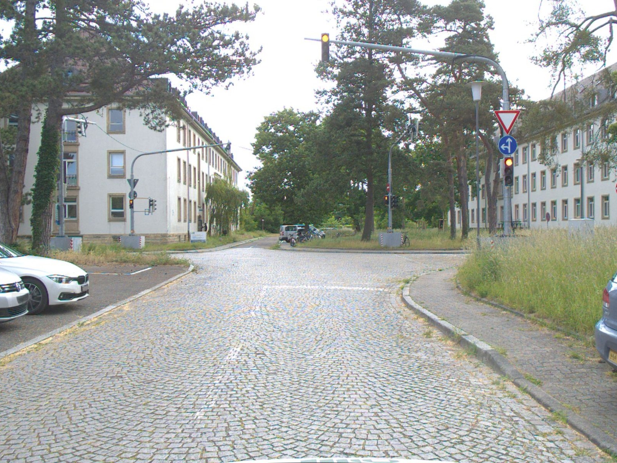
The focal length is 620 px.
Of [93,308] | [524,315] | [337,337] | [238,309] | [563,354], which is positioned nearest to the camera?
[563,354]

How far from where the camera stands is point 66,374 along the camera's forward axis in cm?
687

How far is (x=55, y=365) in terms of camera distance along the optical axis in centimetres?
738

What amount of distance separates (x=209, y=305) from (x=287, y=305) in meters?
1.60

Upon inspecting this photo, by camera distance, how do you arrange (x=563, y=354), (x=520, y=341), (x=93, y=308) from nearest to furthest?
1. (x=563, y=354)
2. (x=520, y=341)
3. (x=93, y=308)

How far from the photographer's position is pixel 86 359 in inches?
303

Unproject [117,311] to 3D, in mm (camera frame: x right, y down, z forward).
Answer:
(-3929, 1562, 12892)

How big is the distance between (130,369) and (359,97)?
39.7 m

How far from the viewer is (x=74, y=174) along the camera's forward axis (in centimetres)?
5784

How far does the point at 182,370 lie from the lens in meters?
7.06

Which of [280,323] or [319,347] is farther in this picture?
[280,323]

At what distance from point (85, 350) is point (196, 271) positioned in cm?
1499

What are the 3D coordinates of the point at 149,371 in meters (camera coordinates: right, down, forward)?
(-1.77, 1.48, 6.96)

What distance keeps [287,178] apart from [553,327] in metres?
50.9

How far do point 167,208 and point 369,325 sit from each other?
44.5m

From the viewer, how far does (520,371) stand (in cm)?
667

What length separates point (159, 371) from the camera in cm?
698

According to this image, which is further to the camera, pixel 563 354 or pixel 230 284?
pixel 230 284

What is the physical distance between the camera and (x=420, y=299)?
12974mm

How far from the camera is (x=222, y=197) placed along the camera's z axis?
71.3 meters

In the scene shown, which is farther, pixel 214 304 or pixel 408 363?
pixel 214 304

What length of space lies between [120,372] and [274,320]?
3.91 m

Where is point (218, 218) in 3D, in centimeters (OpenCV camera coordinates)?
(-1034, -143, 7206)
